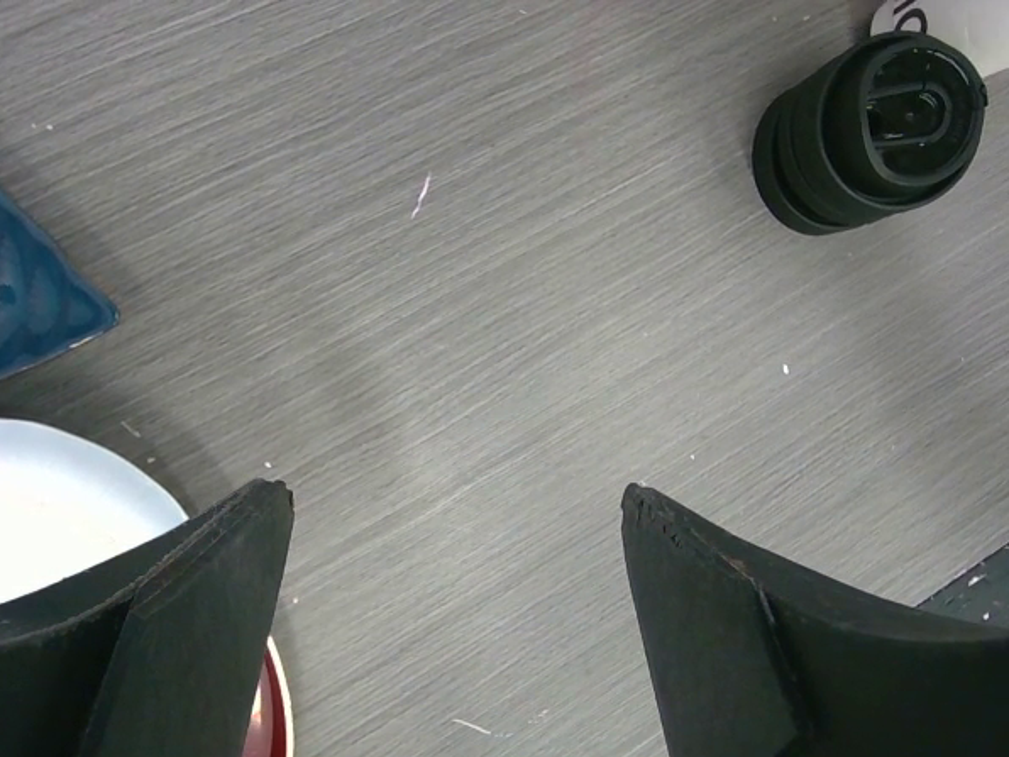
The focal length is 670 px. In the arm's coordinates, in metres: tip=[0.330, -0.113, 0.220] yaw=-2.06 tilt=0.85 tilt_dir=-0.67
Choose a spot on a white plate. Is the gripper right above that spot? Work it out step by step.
White plate: at (33, 503)
Spot straight below the gripper: (377, 427)
Error right in the picture: about -0.157 m
Error up in the picture: about -0.031 m
Picture right, in the arm's axes = (cos(yaw), sin(yaw)) = (cos(-2.06), sin(-2.06)) = (-0.470, -0.883)
Picture up, in the arm's axes = (-sin(yaw), cos(yaw)) = (0.883, -0.470)
Move = error right * picture right + error up * picture up = -0.157 * (-0.470, -0.883) + (-0.031) * (0.883, -0.470) = (0.046, 0.153) m
New position = tip + move = (0.330, -0.113) + (0.046, 0.153) = (0.376, 0.040) m
Length of the move = sqrt(0.046^2 + 0.153^2) = 0.160 m
Lined up (within 0.02 m)? 0.160 >= 0.02, so no
